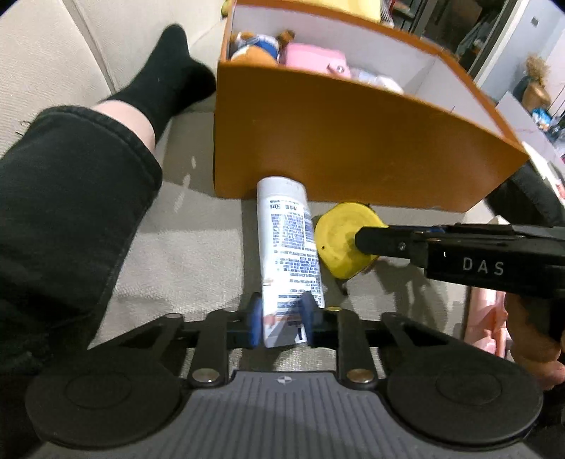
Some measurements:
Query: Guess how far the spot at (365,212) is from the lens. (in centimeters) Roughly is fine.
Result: 19
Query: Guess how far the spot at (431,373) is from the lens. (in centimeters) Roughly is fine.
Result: 5
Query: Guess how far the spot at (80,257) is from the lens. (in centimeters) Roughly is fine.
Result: 12
